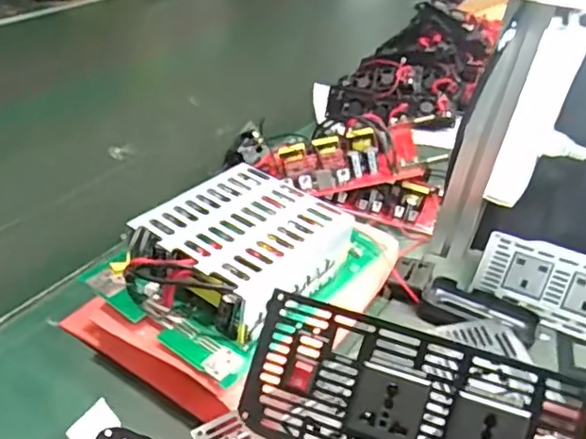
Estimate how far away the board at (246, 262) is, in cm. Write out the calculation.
Edges: (318, 198), (167, 350)
True size ≈ 20.2 cm
Apparent size = √((318 − 167)² + (350 − 198)²) = 214 px
Focal length ≈ 580 px
Distance = focal length × true size / apparent size = 580 × 20.2 / 214 = 54.7 cm
